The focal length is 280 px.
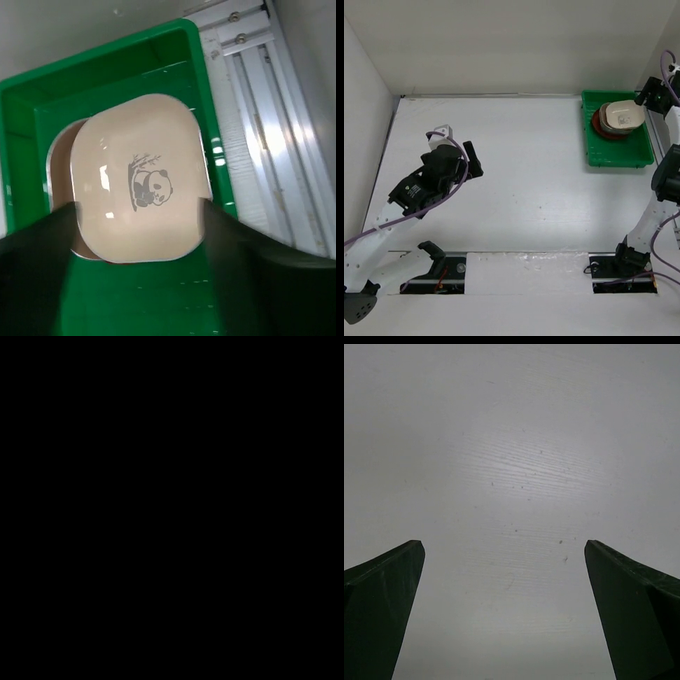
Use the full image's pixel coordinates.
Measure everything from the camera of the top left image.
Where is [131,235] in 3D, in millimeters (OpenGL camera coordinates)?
(-34, -63, -256)

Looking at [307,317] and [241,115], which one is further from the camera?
[241,115]

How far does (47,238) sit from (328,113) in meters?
0.291

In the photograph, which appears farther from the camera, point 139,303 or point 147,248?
point 139,303

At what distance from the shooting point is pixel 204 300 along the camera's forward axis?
0.301m

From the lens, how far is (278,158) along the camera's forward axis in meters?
0.318

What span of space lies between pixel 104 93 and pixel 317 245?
301 millimetres

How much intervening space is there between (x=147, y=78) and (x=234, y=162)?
0.144 m

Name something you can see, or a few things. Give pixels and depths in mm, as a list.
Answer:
- stacked plates (59,168): 284 mm
- green bin (14,139): 318 mm

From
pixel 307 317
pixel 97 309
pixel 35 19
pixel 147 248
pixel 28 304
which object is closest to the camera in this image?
pixel 307 317

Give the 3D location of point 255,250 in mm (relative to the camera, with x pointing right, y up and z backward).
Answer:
(25, -24, -80)

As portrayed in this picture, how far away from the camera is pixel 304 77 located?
1.030 ft

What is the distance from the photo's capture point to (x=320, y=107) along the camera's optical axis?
30.2cm

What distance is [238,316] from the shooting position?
85 mm

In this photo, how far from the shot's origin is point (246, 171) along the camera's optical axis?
0.313 m

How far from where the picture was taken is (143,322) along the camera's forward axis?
1.017 feet

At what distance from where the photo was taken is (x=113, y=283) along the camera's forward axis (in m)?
0.321

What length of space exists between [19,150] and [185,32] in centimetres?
23.1
